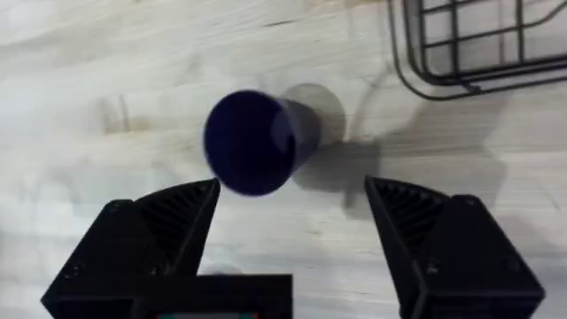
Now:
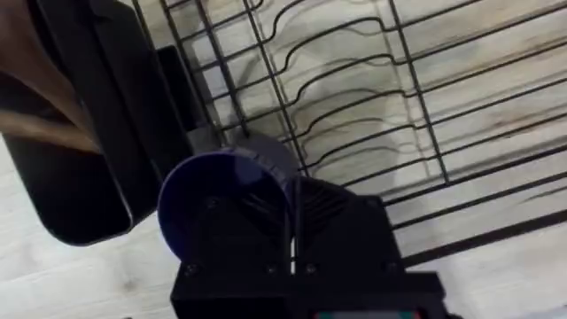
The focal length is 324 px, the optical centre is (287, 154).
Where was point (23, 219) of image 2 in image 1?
[197, 29]
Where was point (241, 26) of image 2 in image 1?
out of view
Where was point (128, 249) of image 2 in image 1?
[282, 73]
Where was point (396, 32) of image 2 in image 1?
out of view
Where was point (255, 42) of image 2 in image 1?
out of view
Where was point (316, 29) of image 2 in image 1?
out of view
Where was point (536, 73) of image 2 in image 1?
out of view
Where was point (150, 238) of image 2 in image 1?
[306, 64]
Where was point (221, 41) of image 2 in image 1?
out of view
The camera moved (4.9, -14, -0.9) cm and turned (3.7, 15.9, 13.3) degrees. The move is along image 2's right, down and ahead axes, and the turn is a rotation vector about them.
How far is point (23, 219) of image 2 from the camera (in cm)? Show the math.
In image 1: (197, 29)
Lens distortion: small
Corrected for the turn = (197, 29) rotated by (-3.7, -15.9, -13.3) degrees = (64, 75)
Parallax in y = 75 - 219 = -144 px
Pixels from centre = 75 - 154 = -79 px
Depth = (focal length · move down - pixels from centre · move ahead) / parallax = (324 · (-14) - (-79) · (-0.9)) / (-144) = (-4536 - 71.1) / (-144) = -4607.1 / (-144) = 32.0 cm
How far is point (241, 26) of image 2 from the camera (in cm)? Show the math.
In image 1: out of view, so can't triangulate
Depth by eye ≈ 28.3 cm
